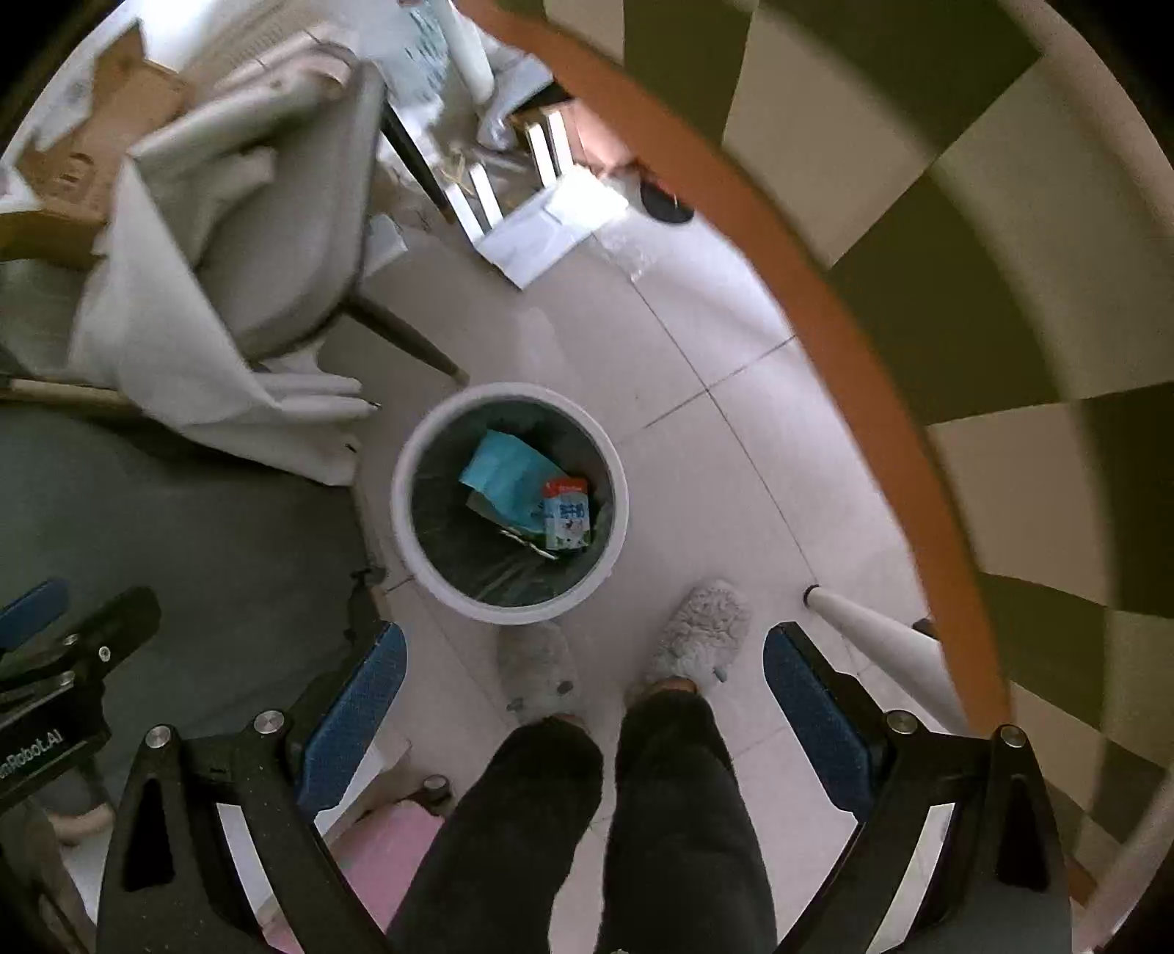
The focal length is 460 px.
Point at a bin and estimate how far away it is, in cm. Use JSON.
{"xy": [441, 573], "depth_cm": 47.7}
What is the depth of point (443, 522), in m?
0.537
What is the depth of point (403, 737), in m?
0.735
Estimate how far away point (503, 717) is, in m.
0.725
